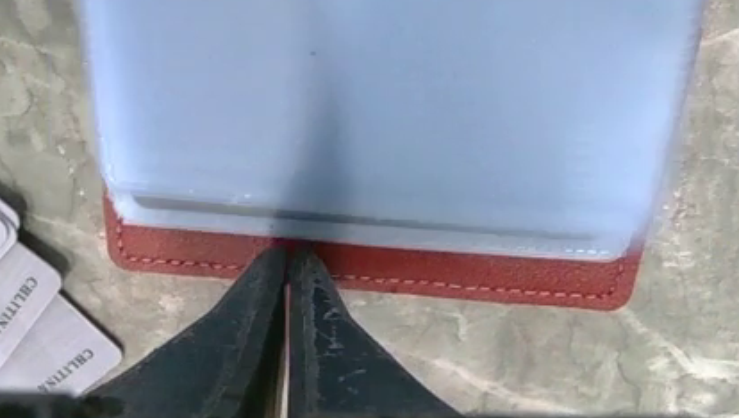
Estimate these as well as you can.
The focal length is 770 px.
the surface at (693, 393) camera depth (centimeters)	17
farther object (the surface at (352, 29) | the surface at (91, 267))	surface at (91, 267)
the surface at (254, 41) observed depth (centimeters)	12
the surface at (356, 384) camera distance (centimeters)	8
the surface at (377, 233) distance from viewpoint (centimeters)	14
